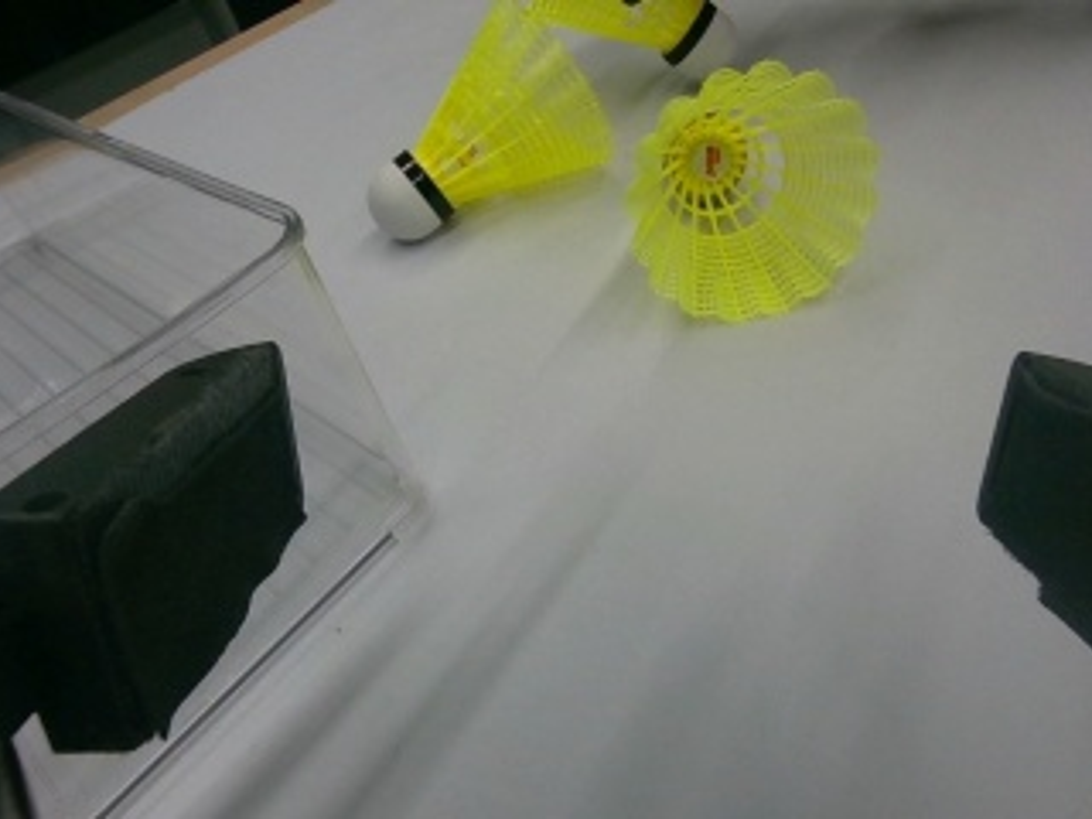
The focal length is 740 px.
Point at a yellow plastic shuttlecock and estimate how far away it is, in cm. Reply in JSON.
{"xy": [749, 196], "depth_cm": 22.4}
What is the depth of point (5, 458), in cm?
8.8
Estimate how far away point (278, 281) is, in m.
0.12
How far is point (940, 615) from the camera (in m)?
0.14
